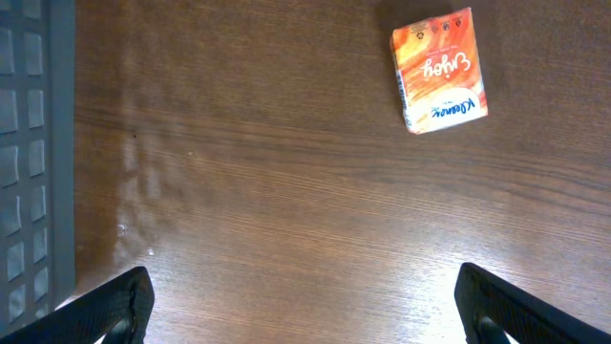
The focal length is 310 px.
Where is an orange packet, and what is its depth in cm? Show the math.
Location: (433, 46)
Opposite edges: (397, 79), (479, 64)
Apparent size = sqrt((479 - 397)**2 + (79 - 64)**2) = 83 px
Actual size ~ 5.5 cm
Distance = focal length * actual size / apparent size = 310 * 5.5 / 83 = 20.5 cm
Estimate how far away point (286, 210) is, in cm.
27.9
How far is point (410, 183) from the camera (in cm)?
26.5
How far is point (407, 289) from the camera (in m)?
0.289
